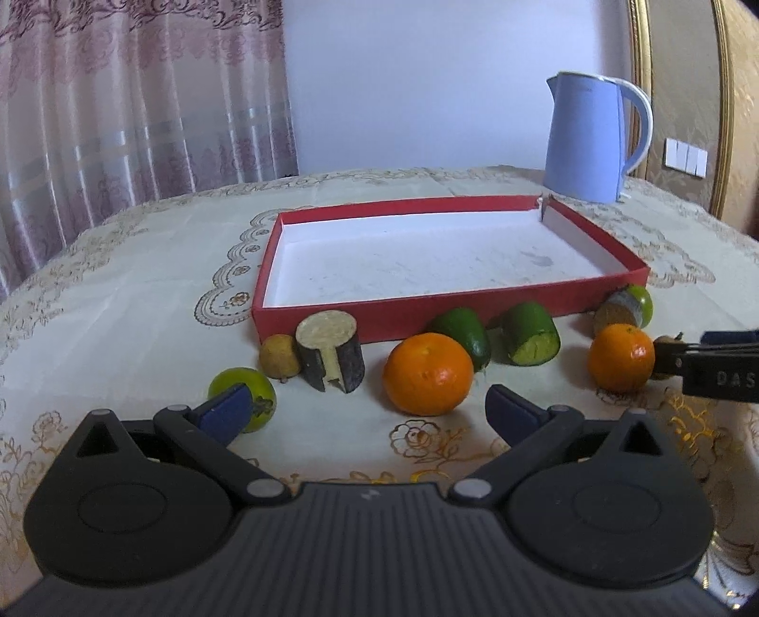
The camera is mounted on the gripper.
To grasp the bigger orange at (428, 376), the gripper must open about 2in.
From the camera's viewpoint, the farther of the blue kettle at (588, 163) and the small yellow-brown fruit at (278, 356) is the blue kettle.
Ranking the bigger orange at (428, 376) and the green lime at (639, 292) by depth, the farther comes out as the green lime.
